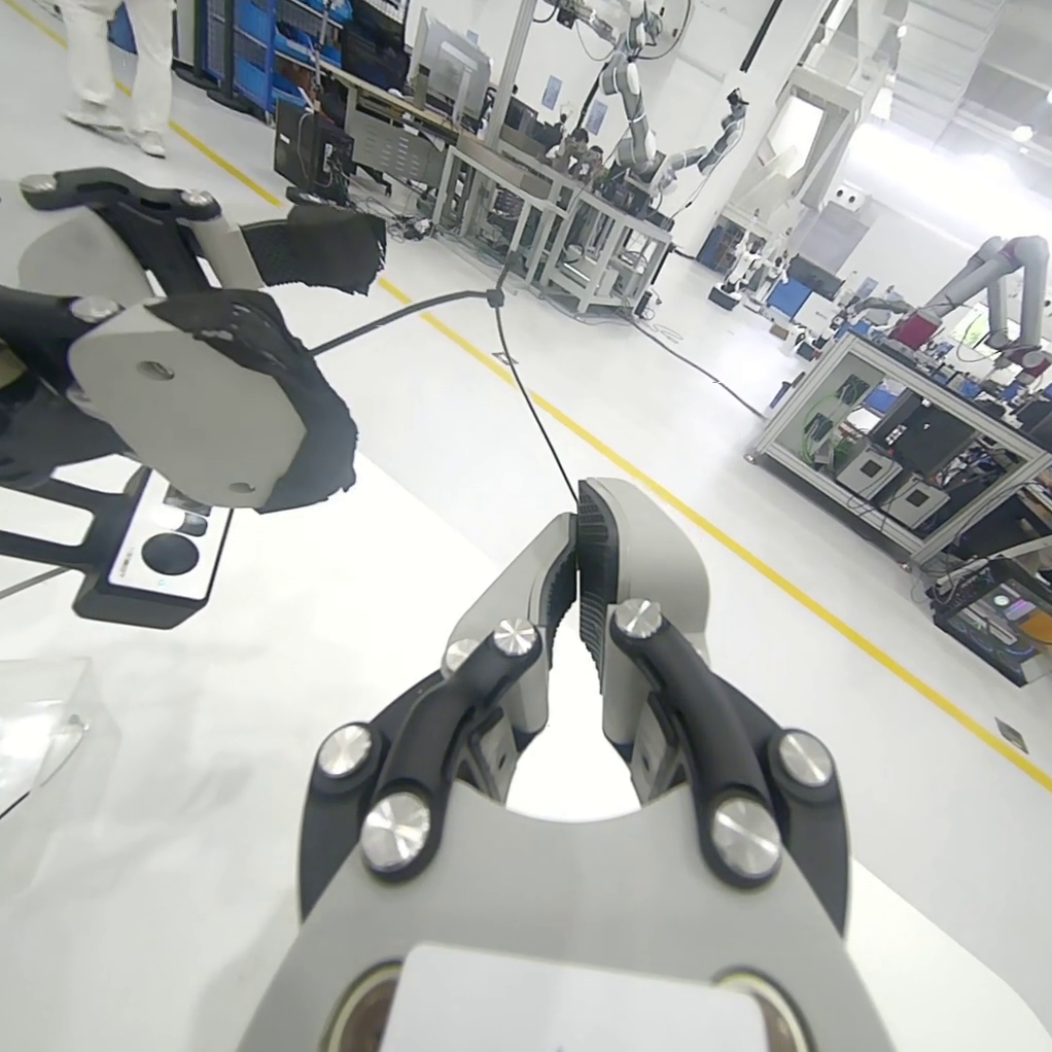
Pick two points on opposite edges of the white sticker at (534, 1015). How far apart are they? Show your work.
Actual size ≈ 3.4 cm
Edge pixels: (390, 1015), (761, 1015)
Size in pixels = 761 - 390 = 371 px
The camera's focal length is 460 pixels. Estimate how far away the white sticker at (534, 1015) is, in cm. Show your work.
Distance from the camera = focal length * actual size / size in pixels = 460 * 3.4 / 371 = 4.2 cm
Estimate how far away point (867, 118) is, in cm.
494.0
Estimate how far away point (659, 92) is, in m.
4.65
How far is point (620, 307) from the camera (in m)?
4.39
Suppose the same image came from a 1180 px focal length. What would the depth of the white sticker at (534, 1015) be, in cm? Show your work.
Distance from the camera = focal length * actual size / size in pixels = 1180 * 3.4 / 371 = 10.8 cm
